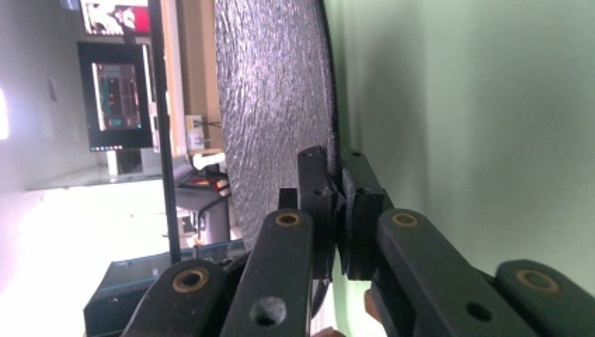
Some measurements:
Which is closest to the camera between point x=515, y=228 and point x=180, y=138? point x=515, y=228
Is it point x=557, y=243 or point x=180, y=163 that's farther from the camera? point x=180, y=163
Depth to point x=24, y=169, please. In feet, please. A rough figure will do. 12 ft
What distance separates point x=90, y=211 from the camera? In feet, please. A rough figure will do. 13 ft
